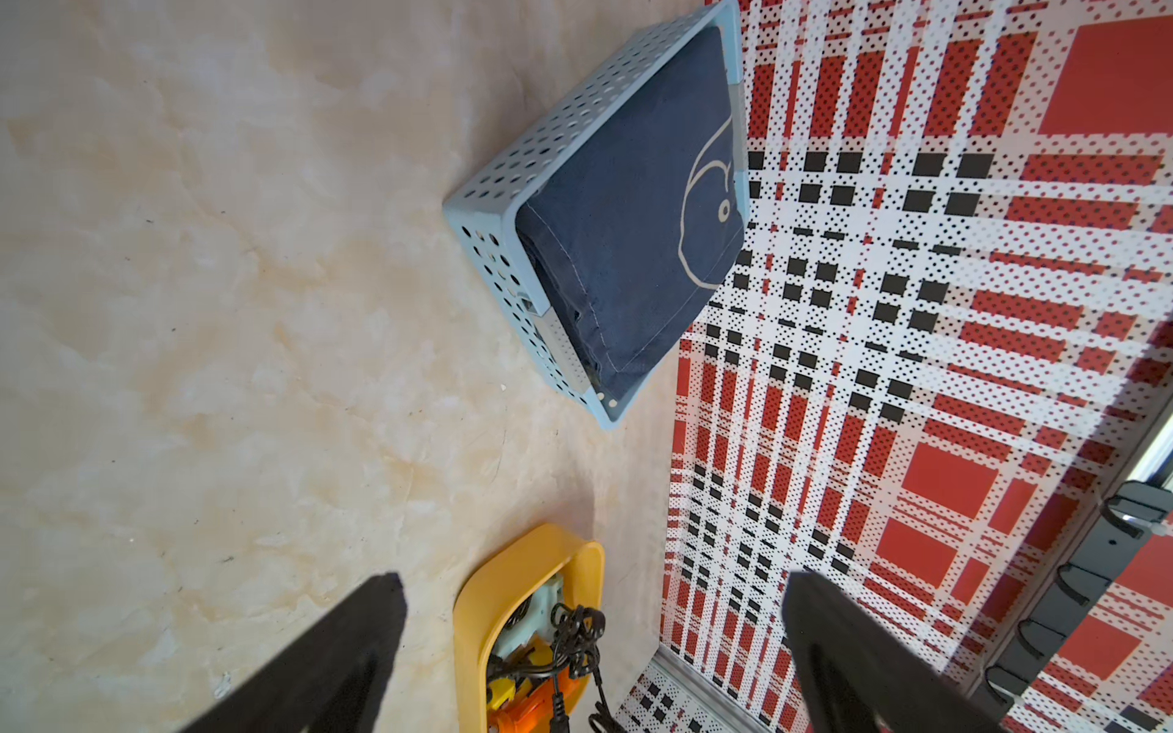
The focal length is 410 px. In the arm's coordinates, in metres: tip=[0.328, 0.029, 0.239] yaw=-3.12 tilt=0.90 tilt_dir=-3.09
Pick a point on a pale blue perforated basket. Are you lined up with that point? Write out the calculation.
Pale blue perforated basket: at (482, 207)
Spot straight below the gripper: (264, 344)
Gap right in the image ≈ 0.108 m
Gap up in the image ≈ 0.060 m
Image right, in the arm's axes = (cos(yaw), sin(yaw)) = (cos(-3.12), sin(-3.12)) = (-1.000, -0.022)
Image up, in the arm's axes = (-sin(yaw), cos(yaw)) = (0.022, -1.000)
Move = gap right × image right + gap up × image up = 0.108 × (-1.000, -0.022) + 0.060 × (0.022, -1.000) = (-0.107, -0.062) m
Goal = tip + move = (0.328, 0.029) + (-0.107, -0.062) = (0.221, -0.033) m
Distance to move = √((-0.107)² + (-0.062)²) = 0.124 m
Lined up (within 0.02 m)? 0.124 ≥ 0.02, so no
